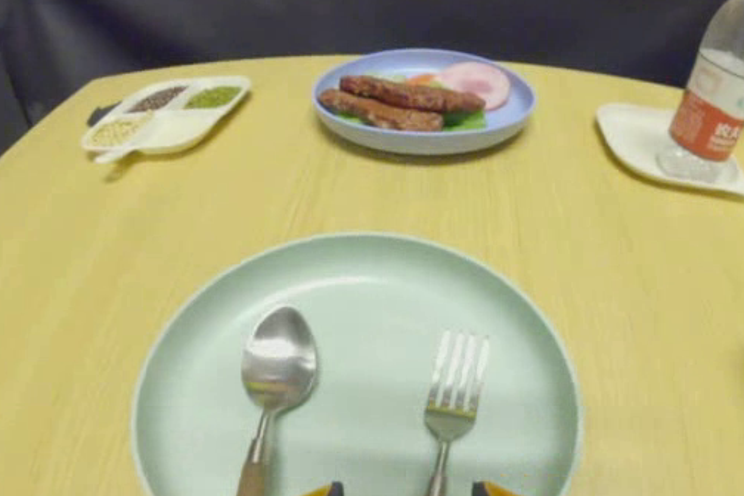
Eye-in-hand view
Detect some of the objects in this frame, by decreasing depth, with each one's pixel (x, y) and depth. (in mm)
- blue plate: [504, 123]; 406 mm
- white divided sauce dish: [174, 127]; 393 mm
- brown sausage: [393, 93]; 380 mm
- brown sausage: [377, 114]; 368 mm

